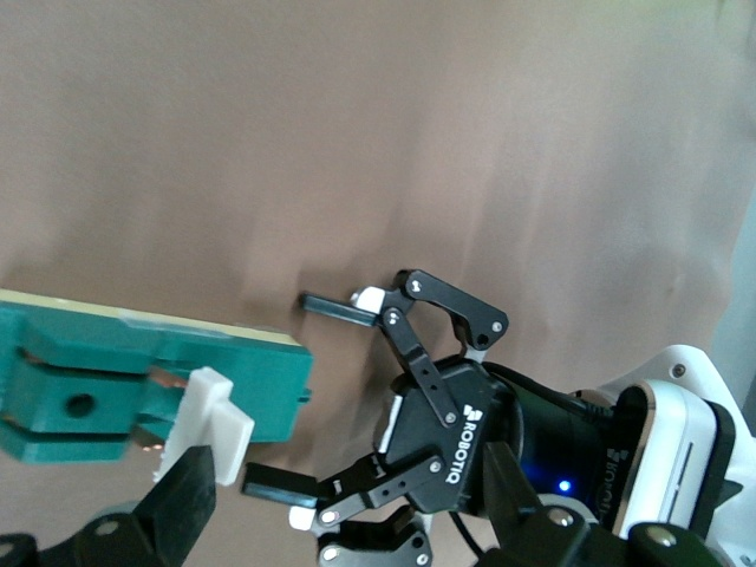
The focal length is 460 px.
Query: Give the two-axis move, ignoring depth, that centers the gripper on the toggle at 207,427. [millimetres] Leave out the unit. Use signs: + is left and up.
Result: 47, 15
